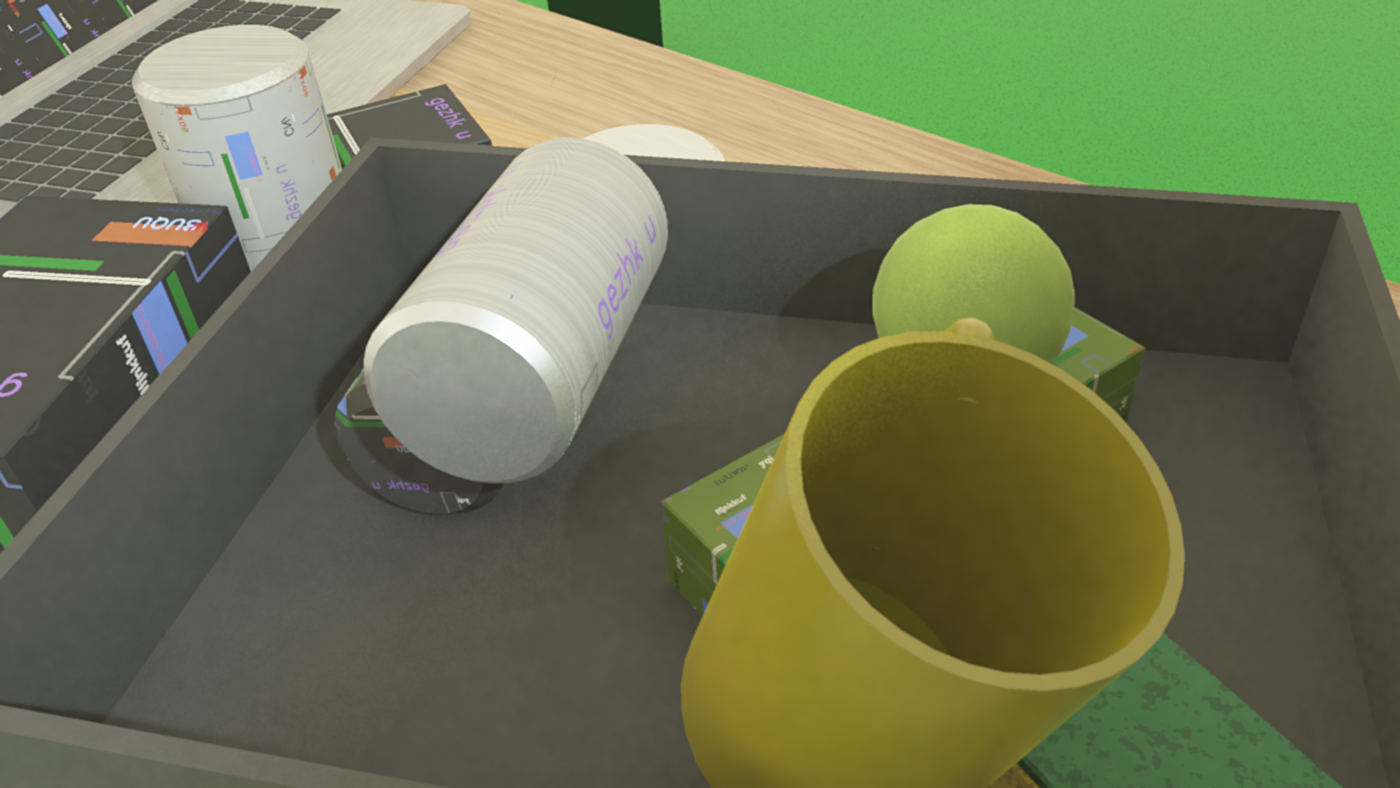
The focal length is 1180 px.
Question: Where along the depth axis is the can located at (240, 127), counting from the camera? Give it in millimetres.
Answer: 493mm

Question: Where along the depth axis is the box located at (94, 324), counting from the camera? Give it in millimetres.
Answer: 442mm

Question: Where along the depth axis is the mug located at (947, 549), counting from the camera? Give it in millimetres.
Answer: 316mm

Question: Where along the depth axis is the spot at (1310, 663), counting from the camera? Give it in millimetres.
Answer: 371mm

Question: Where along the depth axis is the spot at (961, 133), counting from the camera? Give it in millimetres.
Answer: 2242mm

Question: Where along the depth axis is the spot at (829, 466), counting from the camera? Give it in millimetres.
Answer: 292mm

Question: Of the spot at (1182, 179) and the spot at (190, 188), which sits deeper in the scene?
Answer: the spot at (1182, 179)

